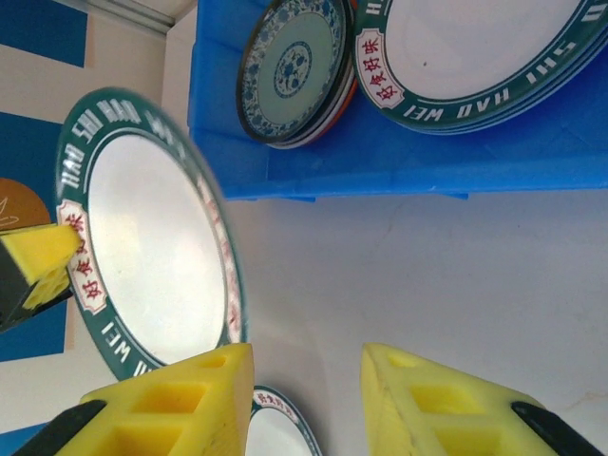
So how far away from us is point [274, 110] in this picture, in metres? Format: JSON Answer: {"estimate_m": 0.368}
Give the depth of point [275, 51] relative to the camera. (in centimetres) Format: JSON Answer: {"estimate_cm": 37.3}
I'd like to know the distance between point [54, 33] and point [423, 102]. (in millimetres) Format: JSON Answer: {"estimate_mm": 680}
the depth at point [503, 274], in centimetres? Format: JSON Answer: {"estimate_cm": 23.8}
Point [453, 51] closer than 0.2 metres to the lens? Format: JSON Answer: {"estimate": false}
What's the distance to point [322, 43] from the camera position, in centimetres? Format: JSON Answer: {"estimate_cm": 32.6}
